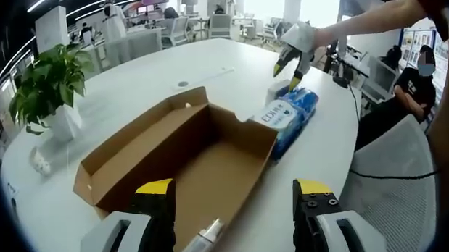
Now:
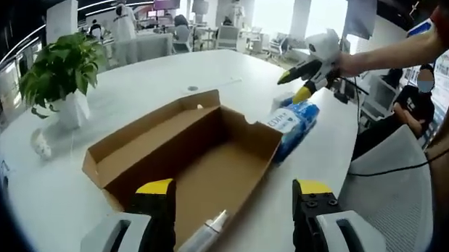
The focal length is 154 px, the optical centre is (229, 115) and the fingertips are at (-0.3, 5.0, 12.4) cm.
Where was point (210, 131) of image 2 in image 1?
[201, 130]
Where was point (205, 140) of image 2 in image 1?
[196, 142]
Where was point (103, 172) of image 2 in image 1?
[96, 186]
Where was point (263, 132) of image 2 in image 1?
[256, 131]
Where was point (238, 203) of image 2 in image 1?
[233, 209]
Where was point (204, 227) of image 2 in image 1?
[197, 237]
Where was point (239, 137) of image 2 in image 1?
[230, 136]
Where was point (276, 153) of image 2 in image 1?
[272, 152]
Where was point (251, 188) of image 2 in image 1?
[247, 191]
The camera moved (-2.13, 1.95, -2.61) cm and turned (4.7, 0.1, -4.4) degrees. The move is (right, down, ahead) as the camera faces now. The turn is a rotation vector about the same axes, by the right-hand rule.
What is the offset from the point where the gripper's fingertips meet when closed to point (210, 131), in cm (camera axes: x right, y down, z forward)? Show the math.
In image 1: (201, 130)
Lens distortion: too large to triangulate
Estimated depth ~ 33.7 cm
Right of the camera = (x - centre x) * depth / focal length = (210 - 229) * 33.7 / 154 = -4.2 cm
Down from the camera = (y - centre y) * depth / focal length = (131 - 115) * 33.7 / 154 = 3.5 cm
Offset = (right, down, depth) - fingertips = (-4.2, 3.5, 33.7) - (-0.3, 5.0, 12.4) = (-3.9, -1.5, 21.3) cm
Would closing now pinch that exact spot? no
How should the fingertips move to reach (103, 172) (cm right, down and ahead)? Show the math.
In image 1: (96, 186)
Lens distortion: too large to triangulate
Estimated depth ~ 19.4 cm
Right of the camera ~ -23.0 cm
Down from the camera ~ 10.3 cm
Offset = (right, down, depth) - fingertips = (-23.0, 10.3, 19.4) - (-0.3, 5.0, 12.4) = (-22.7, 5.3, 7.0) cm
Would closing now pinch that exact spot? no
